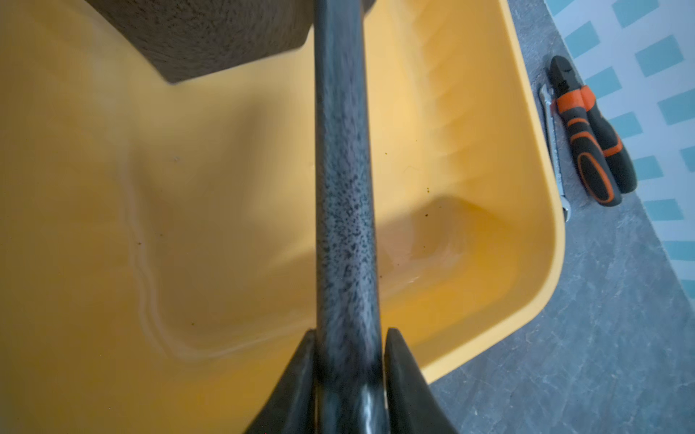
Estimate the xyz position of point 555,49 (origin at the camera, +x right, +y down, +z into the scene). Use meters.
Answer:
(0.240, -0.178, 0.283)

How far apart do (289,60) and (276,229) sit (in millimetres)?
114

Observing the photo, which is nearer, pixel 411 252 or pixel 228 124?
pixel 228 124

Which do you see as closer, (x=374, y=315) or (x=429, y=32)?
(x=374, y=315)

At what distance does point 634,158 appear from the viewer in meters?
0.331

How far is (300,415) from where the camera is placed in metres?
0.064

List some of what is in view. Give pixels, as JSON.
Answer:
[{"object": "small hoe", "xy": [345, 188]}]

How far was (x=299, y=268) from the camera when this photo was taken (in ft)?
0.526

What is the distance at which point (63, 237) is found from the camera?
0.399 ft

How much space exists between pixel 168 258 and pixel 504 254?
0.683ft

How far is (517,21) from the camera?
0.880ft

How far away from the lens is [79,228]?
0.125m

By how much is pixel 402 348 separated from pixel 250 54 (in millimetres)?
171

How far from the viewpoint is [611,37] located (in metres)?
0.298

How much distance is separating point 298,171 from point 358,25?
3.69 inches

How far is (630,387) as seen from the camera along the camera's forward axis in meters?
0.250

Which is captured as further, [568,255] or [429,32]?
[568,255]

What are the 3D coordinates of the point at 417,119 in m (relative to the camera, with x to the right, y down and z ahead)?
(0.057, -0.073, 0.206)
